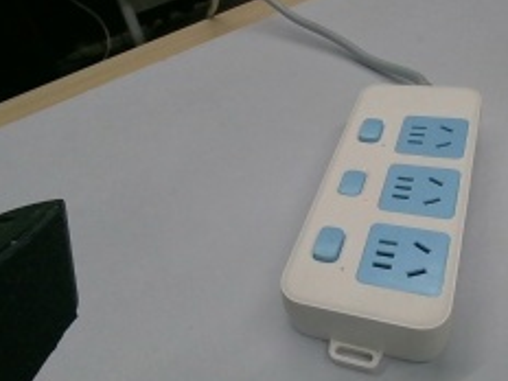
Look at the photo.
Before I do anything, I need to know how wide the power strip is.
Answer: 6.9 cm
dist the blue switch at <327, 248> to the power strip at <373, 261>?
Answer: 2.1 cm
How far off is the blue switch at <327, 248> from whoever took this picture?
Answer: 21.1 cm
